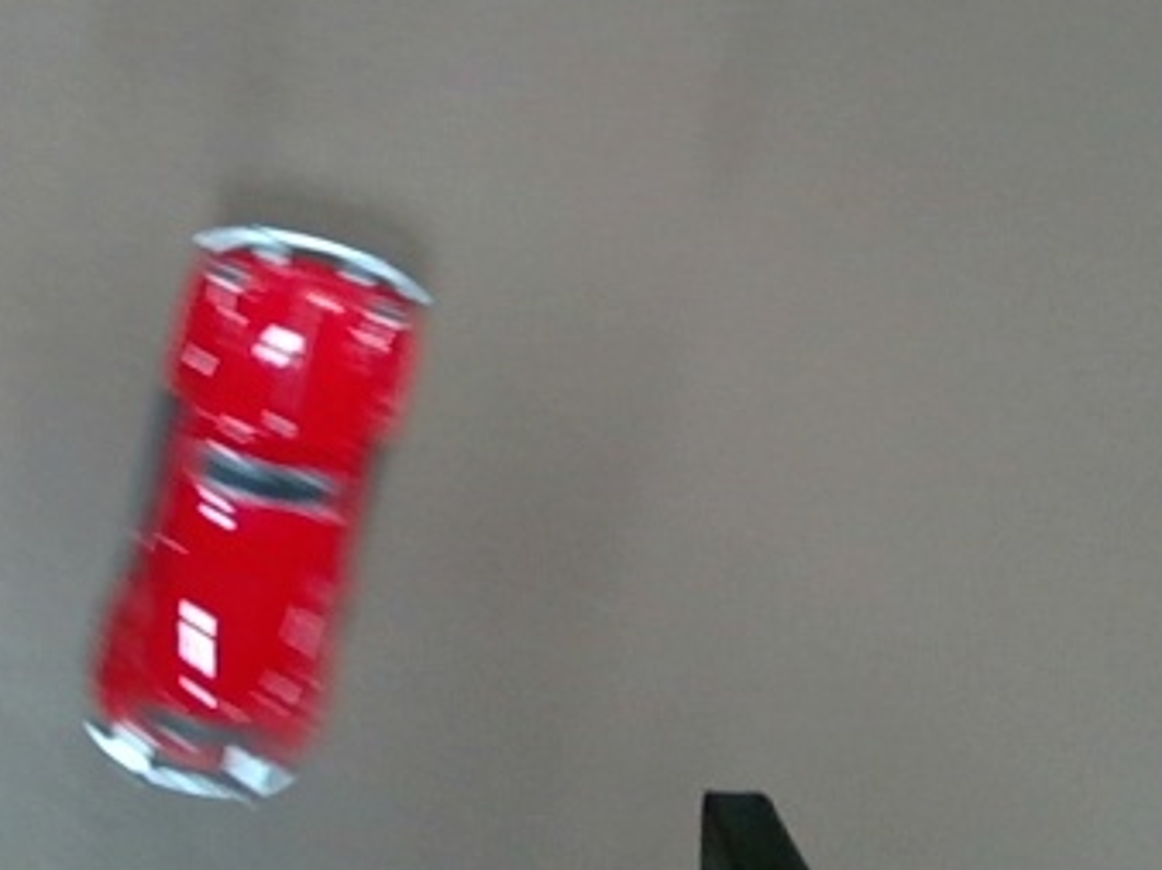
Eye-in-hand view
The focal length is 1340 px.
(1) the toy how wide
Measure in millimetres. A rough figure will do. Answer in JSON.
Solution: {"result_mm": 41}
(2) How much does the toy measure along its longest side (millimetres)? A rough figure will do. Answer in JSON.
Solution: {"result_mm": 115}
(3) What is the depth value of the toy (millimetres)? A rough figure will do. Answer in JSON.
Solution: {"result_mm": 253}
